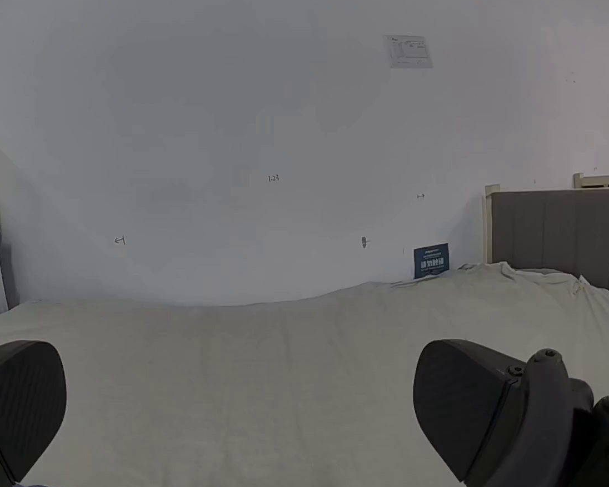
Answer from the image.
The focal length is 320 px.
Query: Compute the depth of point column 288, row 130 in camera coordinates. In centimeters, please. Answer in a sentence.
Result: Seen from the camera, point column 288, row 130 lies at a depth of 116.5 centimeters.
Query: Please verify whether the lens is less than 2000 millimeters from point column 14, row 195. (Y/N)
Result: Y
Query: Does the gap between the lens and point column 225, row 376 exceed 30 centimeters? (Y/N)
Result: Y
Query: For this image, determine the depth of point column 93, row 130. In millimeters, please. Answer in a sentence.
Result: In this image, the depth of point column 93, row 130 is roughly 1042 millimeters.
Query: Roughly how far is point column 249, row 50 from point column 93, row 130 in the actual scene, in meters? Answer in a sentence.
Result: From point column 249, row 50 to point column 93, row 130 it is 0.749 meters.
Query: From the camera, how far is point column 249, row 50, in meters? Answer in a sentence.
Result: From the viewpoint of this photo, point column 249, row 50 is 1.095 meters away.
